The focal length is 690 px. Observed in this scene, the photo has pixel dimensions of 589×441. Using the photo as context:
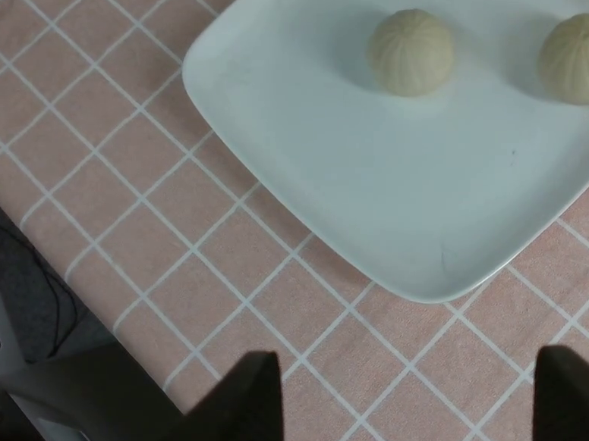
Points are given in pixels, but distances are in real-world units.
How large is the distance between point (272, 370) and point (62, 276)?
362 mm

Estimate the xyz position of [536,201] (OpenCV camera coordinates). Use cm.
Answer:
(13.8, -1.1, 38.2)

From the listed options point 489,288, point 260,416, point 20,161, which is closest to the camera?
point 260,416

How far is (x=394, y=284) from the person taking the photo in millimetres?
381

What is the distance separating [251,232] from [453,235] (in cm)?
12.2

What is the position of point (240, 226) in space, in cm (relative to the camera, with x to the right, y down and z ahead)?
(-3.2, 0.3, 42.6)

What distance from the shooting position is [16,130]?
1.589 ft

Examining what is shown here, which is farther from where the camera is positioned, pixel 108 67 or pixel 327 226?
pixel 108 67

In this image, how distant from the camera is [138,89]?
1.551ft

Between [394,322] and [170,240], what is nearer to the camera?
[394,322]

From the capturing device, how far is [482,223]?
0.389 m

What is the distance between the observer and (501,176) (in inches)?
15.49

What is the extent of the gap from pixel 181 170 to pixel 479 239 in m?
0.192

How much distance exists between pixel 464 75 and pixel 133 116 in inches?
8.52

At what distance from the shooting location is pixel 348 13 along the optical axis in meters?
0.448

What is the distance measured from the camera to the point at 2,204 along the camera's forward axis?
18.66 inches

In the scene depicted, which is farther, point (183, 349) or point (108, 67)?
point (108, 67)

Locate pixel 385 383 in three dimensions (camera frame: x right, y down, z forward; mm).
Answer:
(50, 91, 379)

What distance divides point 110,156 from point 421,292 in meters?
0.222

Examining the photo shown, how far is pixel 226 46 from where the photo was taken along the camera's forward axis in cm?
45.2

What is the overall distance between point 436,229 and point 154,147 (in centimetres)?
19.0

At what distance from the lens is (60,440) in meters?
0.436

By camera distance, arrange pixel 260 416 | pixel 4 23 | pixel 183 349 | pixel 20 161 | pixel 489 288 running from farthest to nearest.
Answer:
1. pixel 4 23
2. pixel 20 161
3. pixel 183 349
4. pixel 489 288
5. pixel 260 416
